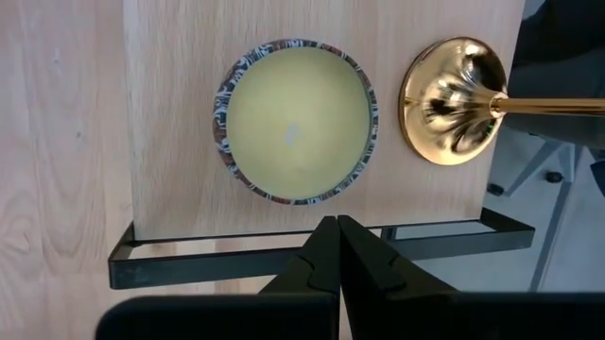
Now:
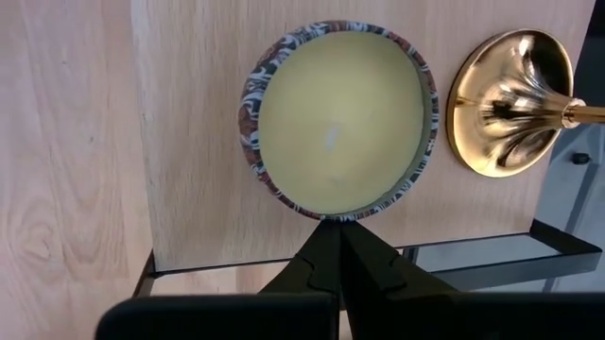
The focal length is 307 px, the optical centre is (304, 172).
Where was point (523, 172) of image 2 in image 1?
[470, 161]
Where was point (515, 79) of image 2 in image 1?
[452, 74]
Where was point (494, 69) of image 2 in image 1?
[434, 66]
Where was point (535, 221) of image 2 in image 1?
[484, 209]
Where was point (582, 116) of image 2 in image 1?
[507, 107]
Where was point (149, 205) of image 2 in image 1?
[132, 177]
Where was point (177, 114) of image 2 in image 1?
[160, 96]
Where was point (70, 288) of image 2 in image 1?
[48, 283]
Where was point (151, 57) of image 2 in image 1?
[139, 45]
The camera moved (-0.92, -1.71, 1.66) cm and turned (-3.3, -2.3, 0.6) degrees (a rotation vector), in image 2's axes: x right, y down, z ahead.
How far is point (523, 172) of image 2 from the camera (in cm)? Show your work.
In image 1: (470, 161)
Lens distortion: small
Corrected for the turn = (470, 161) rotated by (3.3, 2.3, -0.6) degrees = (487, 141)
Shift in x = 487 - 523 = -36 px
Pixels from centre = 487 - 304 = 183 px
Depth = (focal length * move right - pixels from centre * move ahead) / shift = (307 * (-0.92) - 183 * 1.66) / (-36) = (-282.44 - 303.78) / (-36) = -586.22 / (-36) = 16.3 cm
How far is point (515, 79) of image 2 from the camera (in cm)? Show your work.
In image 1: (452, 74)
Lens distortion: small
Corrected for the turn = (452, 74) rotated by (3.3, 2.3, -0.6) degrees = (470, 50)
Shift in x = 470 - 515 = -45 px
Pixels from centre = 470 - 304 = 166 px
Depth = (focal length * move right - pixels from centre * move ahead) / shift = (307 * (-0.92) - 166 * 1.66) / (-45) = (-282.44 - 275.56) / (-45) = -558 / (-45) = 12.4 cm
